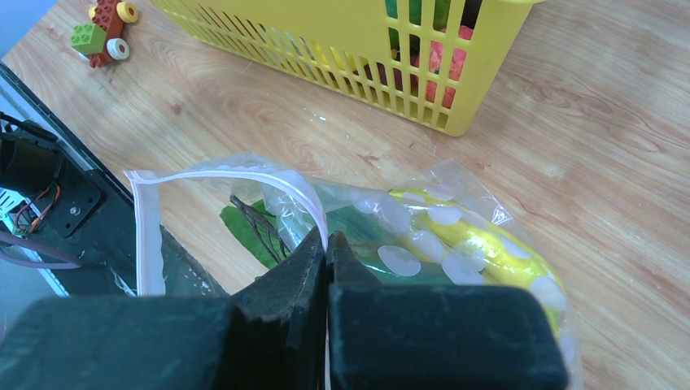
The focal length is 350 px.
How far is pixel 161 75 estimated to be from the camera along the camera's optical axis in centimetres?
46.9

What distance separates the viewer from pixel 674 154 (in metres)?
0.312

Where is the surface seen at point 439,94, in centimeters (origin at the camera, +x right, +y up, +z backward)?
(7.8, 7.8, -27.5)

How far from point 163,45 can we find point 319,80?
0.262 meters

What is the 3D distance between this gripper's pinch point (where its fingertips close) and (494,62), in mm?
152

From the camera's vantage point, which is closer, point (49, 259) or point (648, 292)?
point (648, 292)

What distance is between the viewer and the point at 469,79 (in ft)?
0.769

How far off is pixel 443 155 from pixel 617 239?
16.8cm

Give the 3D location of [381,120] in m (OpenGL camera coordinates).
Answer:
(0.043, 0.079, -0.382)

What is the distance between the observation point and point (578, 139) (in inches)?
13.11

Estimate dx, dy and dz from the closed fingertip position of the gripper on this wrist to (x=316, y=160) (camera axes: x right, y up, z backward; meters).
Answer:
(-0.021, 0.054, -0.235)

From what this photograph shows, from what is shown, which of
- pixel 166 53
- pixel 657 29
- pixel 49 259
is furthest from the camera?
pixel 166 53

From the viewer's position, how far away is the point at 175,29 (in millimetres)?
488

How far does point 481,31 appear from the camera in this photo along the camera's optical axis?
0.615 ft

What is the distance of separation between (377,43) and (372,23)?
0.020 m

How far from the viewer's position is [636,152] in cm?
31.9

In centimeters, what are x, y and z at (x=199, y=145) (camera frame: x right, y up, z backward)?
(-17.2, 5.8, -42.3)

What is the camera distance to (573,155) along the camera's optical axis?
330 millimetres

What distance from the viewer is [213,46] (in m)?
0.465

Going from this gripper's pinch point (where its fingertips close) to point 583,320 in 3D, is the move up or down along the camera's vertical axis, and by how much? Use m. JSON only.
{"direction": "down", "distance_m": 0.090}

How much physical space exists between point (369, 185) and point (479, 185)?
0.109m

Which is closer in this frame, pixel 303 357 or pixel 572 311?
pixel 303 357

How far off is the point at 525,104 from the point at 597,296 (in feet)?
0.625

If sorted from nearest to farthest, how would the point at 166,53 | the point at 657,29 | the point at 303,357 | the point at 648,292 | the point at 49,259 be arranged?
the point at 303,357, the point at 648,292, the point at 657,29, the point at 49,259, the point at 166,53

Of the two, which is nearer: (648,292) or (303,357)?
(303,357)

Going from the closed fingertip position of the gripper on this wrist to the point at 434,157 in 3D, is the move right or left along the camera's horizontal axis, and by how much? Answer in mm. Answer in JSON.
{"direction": "right", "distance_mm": 102}

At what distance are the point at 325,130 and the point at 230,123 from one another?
12.2 cm
